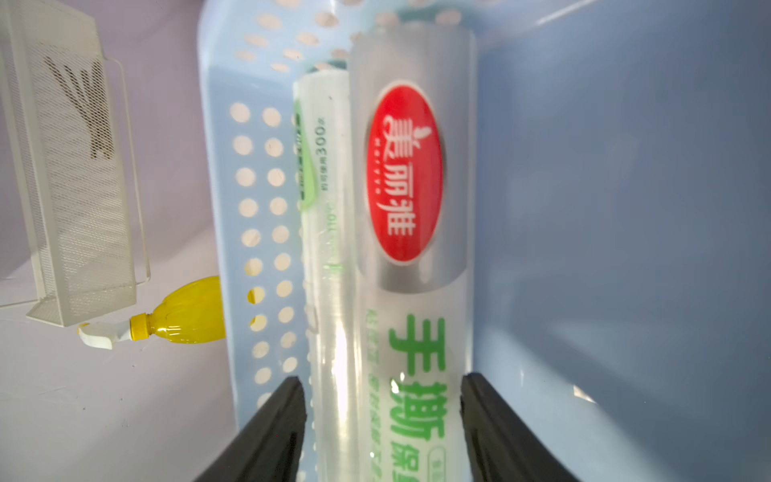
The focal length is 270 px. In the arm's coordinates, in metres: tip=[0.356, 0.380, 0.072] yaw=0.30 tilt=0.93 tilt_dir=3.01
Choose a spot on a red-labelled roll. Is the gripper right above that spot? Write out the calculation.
Red-labelled roll: pixel (413, 166)
Going straight down, the gripper lands at: (385, 389)
Offset right in the picture ≈ 0.006 m
Offset up in the picture ≈ 0.073 m
Picture right, in the arm's axes = (cos(yaw), sin(yaw)) = (cos(0.30), sin(0.30)) = (0.955, 0.296)
Picture up, in the arm's axes = (-sin(yaw), cos(yaw)) = (-0.296, 0.955)
Move = offset right · picture right + offset up · picture up = 0.006 · (0.955, 0.296) + 0.073 · (-0.296, 0.955) = (-0.016, 0.071) m
Goal = tip + move = (0.356, 0.380) + (-0.016, 0.071) = (0.340, 0.451) m
Distance to move = √((-0.016)² + 0.071²) = 0.073 m
Lined up (within 0.02 m)? 0.073 ≥ 0.02, so no
